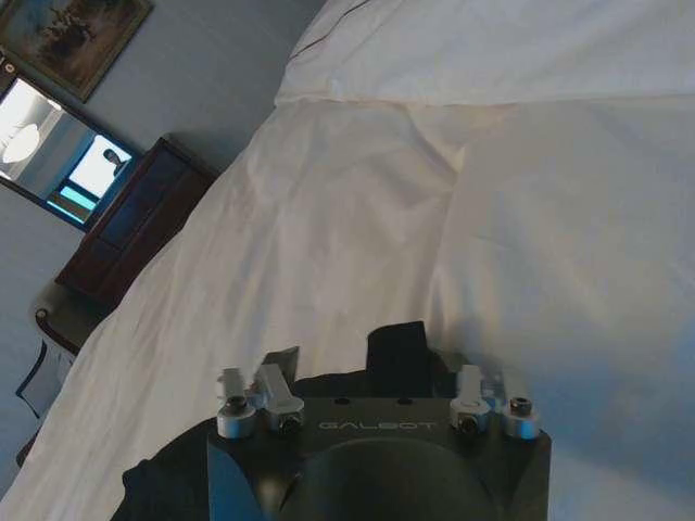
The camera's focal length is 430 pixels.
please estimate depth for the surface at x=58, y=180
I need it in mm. Depth: 2913 mm.
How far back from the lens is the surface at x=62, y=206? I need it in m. Looks like 2.964 m.
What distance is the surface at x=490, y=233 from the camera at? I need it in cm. Depth: 22.9 cm.
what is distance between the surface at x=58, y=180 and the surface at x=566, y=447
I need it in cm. Estimated: 349.4 cm.
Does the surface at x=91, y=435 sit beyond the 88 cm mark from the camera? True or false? False
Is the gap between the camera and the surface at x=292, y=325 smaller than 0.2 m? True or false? False
